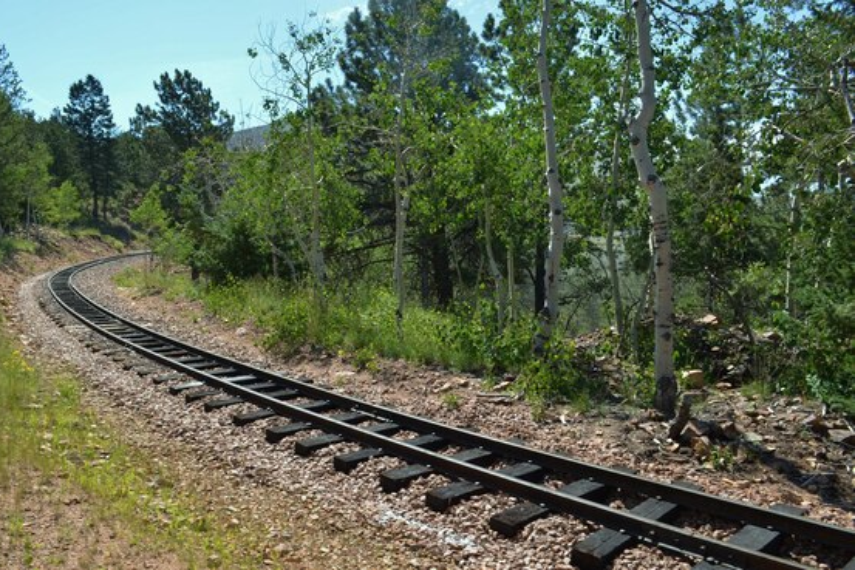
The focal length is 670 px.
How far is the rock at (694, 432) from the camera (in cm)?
678.5
